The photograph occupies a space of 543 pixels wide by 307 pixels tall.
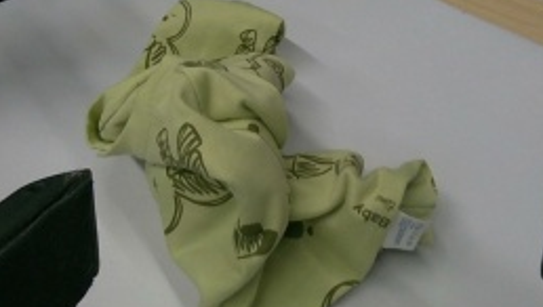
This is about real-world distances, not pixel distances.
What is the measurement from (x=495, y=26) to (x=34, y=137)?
1.353 ft

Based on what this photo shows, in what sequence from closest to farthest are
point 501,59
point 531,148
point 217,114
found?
point 217,114 < point 531,148 < point 501,59

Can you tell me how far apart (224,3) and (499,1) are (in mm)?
285

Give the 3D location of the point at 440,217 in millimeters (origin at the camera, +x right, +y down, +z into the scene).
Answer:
(107, 41, 289)

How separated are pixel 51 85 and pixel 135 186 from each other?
0.167 m

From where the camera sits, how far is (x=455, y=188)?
30.1cm

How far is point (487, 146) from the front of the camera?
12.57 inches

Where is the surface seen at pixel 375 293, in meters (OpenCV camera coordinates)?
(0.060, 0.080, 0.263)

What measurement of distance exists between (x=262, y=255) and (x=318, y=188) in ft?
0.188

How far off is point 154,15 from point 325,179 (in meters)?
0.308

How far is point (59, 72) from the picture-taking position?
440 mm

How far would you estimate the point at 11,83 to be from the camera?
1.441 feet

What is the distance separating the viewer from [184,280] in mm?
284

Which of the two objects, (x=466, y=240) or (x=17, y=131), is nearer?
(x=466, y=240)

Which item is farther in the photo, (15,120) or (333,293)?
(15,120)

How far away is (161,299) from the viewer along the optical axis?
277mm

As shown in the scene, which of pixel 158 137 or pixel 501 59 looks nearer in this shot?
pixel 158 137

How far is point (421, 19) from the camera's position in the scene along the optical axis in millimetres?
421

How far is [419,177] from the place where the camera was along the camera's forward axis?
0.266m

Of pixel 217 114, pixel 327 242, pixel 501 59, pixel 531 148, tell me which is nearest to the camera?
pixel 217 114

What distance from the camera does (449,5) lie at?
0.432m

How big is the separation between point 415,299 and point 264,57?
18.4 cm

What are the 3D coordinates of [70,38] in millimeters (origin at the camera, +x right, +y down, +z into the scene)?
(-209, -120, 475)
